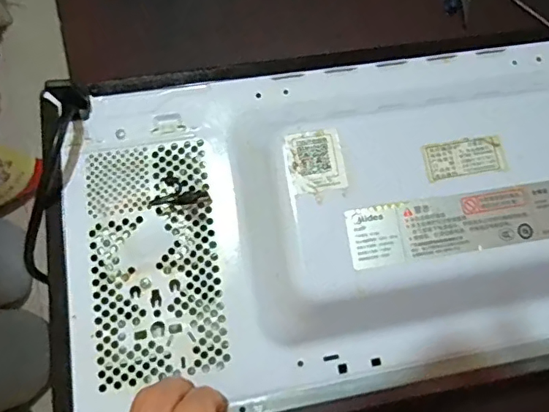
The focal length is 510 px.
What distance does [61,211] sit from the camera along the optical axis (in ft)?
1.161

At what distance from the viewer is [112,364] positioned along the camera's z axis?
335 millimetres

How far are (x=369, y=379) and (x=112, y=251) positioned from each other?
188 mm

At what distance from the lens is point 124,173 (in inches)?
14.06

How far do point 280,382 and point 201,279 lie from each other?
0.083m

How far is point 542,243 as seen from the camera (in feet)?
1.024

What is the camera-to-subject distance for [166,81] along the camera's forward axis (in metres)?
0.368

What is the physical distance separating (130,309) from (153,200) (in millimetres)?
72

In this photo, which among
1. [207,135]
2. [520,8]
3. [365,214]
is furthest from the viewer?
[520,8]

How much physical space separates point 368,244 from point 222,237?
0.099m

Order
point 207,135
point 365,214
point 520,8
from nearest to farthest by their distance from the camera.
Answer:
point 365,214
point 207,135
point 520,8

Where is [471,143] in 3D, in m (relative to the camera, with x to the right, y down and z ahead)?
(0.132, -0.042, 0.325)

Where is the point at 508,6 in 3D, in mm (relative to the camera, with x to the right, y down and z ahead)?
(340, -288, 686)

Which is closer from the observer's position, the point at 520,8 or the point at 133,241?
the point at 133,241

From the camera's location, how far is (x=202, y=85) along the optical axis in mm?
369

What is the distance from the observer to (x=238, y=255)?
343mm

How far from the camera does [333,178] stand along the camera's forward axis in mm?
320

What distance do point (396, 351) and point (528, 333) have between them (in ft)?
0.293

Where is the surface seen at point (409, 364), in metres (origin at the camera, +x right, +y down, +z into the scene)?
(0.089, 0.102, 0.333)

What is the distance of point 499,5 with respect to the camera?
688mm

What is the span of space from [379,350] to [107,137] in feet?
0.770

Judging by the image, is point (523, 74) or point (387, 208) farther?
point (523, 74)
